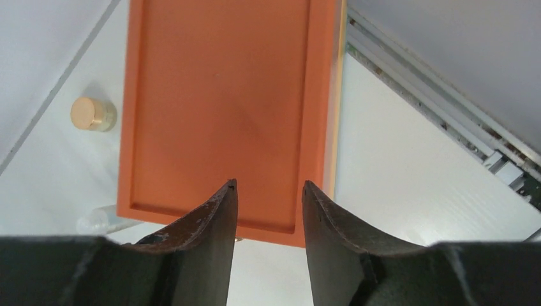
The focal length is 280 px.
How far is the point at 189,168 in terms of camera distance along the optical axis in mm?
203

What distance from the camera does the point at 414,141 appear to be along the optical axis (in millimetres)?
358

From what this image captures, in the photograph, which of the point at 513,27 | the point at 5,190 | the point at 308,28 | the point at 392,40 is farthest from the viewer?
the point at 5,190

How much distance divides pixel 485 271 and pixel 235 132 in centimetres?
17.1

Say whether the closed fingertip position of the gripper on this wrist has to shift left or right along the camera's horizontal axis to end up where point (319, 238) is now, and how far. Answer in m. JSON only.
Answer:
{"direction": "right", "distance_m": 0.017}

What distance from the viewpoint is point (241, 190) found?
0.19 meters

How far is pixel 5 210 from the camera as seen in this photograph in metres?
0.57

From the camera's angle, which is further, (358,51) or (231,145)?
(358,51)

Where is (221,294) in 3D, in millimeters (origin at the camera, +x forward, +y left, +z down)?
(98, 18, 50)

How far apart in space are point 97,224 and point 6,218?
367 mm

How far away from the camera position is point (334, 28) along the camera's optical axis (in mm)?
183

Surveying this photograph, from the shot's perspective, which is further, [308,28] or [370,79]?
[370,79]

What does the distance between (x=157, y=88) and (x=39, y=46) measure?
44.0cm

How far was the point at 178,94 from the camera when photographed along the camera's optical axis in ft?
0.68

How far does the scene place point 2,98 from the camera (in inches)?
19.61

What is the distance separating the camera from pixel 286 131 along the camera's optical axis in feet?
0.60

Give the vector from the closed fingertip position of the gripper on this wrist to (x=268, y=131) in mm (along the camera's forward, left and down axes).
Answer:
(36, 1, -31)

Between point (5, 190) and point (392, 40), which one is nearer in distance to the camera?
point (392, 40)

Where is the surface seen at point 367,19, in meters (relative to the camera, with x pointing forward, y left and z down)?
(0.390, -0.135, -0.191)

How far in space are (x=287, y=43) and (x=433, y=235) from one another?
313mm

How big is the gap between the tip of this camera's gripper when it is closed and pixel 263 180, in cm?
3.7

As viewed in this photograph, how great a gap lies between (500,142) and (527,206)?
3.16 inches

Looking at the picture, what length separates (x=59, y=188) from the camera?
53.1cm

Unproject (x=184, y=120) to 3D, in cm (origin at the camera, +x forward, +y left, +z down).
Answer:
(20.5, 6.6, -2.4)

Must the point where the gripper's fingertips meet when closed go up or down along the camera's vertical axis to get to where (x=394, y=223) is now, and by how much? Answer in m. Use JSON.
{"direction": "down", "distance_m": 0.076}

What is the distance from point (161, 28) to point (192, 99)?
0.211 feet

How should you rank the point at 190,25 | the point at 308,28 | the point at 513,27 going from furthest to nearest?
the point at 513,27
the point at 190,25
the point at 308,28
